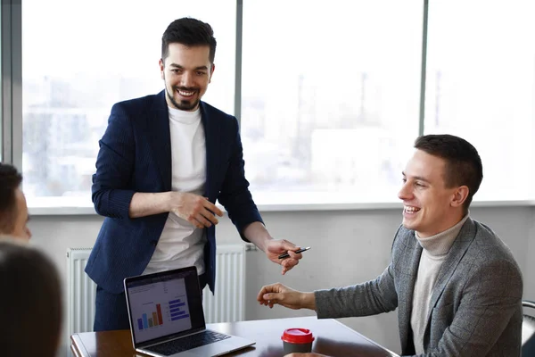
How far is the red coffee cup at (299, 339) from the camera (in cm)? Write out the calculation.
Endpoints: (281, 338), (314, 338)
Real span ≈ 9.7 cm
Span in the image = 314 − 281 = 33 px
Focal length ≈ 700 px
Depth = focal length × real span ÷ span in the image = 700 × 9.7 ÷ 33 = 205.8 cm
